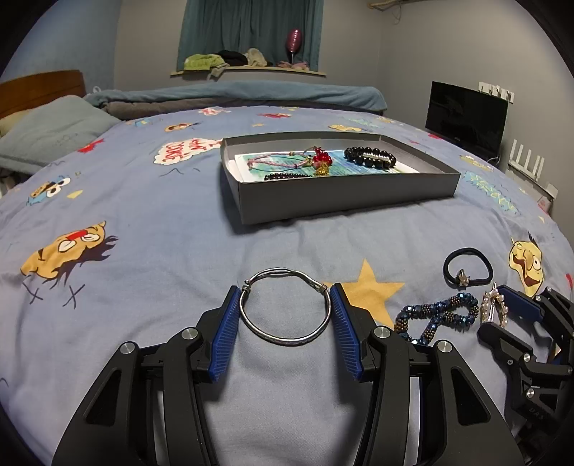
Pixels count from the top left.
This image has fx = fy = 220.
Along the viewing direction, how far away is the spot at (166, 236)?

Approximately 0.159 meters

How far into the scene is the spot at (284, 152), counting from the camera?

Approximately 0.327 meters

How much is the distance from the spot at (166, 236) to the spot at (284, 152)?

Approximately 0.233 meters

Camera distance of the spot at (415, 228)?

Approximately 0.175 meters

The spot at (439, 161) from the spot at (319, 67), distance?

Approximately 2.356 meters

Depth reading at the spot at (319, 67)?

Approximately 1.861 meters

Estimate how far from the lens the spot at (330, 214) is.

Approximately 0.187 meters

Distance of the spot at (330, 214) relative to the spot at (144, 351)?

Approximately 0.167 meters

